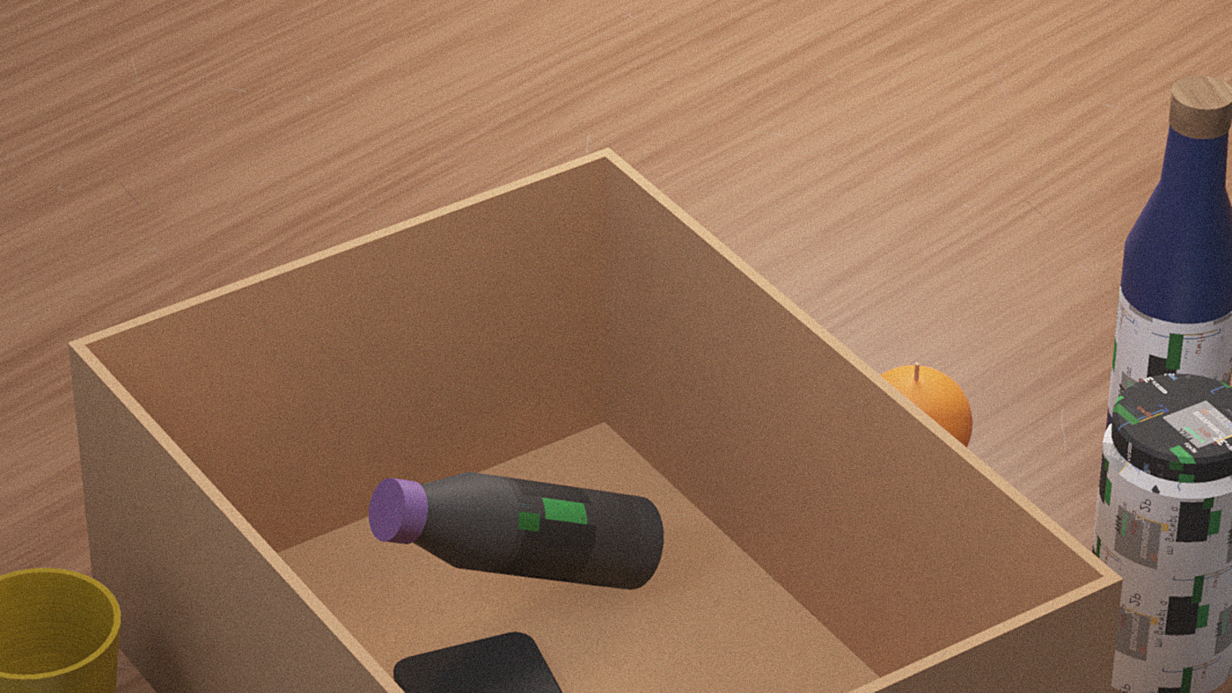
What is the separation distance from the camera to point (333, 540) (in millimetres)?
1892

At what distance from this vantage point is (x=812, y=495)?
1807 millimetres

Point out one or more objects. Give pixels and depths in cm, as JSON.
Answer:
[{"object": "bottle", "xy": [524, 528], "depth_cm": 179.0}]

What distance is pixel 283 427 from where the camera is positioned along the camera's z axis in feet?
6.046

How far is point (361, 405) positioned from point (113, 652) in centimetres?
22.1

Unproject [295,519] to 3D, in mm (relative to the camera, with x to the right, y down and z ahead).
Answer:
(-160, 86, 1879)

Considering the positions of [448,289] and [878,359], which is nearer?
[448,289]

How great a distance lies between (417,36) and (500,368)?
0.431m

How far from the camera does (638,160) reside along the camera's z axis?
2.176 metres

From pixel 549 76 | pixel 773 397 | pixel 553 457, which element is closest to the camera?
pixel 773 397

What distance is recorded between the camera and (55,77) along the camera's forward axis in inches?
88.40

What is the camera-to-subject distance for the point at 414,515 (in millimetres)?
1762

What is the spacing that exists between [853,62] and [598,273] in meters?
0.404

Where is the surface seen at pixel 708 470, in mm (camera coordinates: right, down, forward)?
(47, 62, 1890)

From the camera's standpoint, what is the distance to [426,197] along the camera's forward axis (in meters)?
2.145

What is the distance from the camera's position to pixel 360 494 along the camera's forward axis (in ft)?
6.222

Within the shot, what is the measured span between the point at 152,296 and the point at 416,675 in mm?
362

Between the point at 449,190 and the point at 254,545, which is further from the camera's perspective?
the point at 449,190
